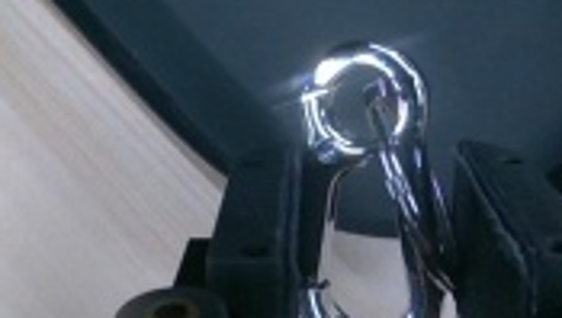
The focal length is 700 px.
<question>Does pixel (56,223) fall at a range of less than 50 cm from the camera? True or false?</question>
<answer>true</answer>
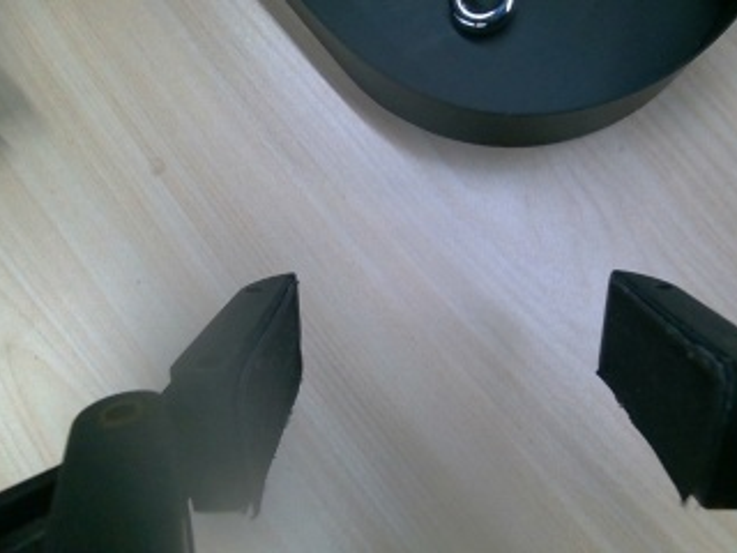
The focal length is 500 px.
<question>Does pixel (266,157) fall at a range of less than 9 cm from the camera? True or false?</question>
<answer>false</answer>
